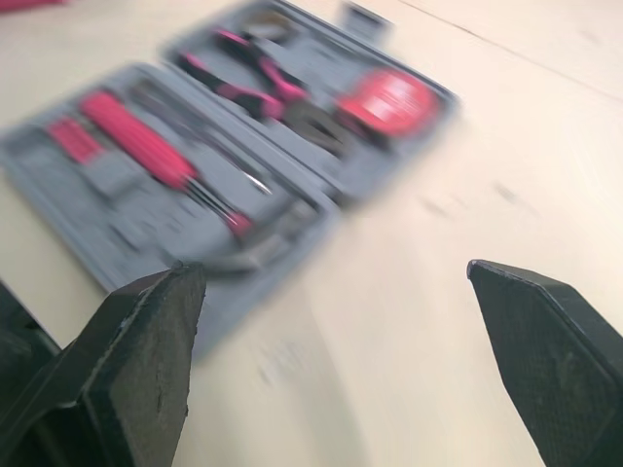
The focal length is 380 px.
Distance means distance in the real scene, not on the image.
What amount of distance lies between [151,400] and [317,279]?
0.135m

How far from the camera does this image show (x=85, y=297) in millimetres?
192

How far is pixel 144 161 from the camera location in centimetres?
22.3

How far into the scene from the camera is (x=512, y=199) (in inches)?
8.95

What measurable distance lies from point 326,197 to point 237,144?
0.065m

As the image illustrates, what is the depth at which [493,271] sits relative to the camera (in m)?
0.089

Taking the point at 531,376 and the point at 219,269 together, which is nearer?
the point at 531,376

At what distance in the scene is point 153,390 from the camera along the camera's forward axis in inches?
2.56

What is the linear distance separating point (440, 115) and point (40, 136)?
25.3 cm

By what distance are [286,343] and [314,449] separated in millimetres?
46

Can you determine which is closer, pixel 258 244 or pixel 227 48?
pixel 258 244

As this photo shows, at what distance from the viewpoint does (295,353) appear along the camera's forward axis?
178mm

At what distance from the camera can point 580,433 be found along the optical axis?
0.202ft

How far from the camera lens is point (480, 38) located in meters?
0.300

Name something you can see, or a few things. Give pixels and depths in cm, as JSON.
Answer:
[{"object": "case", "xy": [58, 166], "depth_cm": 22.2}]

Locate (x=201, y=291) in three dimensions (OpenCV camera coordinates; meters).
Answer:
(-0.029, 0.015, 0.101)

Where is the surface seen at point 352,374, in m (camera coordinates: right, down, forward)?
(0.018, 0.062, 0.173)

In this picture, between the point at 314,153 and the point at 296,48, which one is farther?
the point at 296,48
